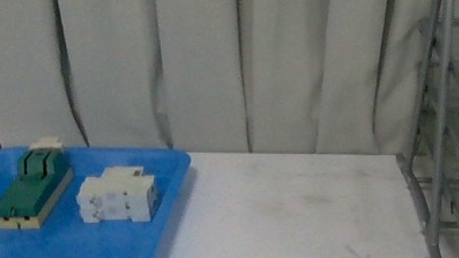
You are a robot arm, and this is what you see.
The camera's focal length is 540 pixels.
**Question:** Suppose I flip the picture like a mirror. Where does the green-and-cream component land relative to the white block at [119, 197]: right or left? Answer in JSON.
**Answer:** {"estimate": "right"}

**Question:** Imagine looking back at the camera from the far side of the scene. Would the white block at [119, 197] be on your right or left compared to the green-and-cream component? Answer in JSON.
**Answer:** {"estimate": "left"}

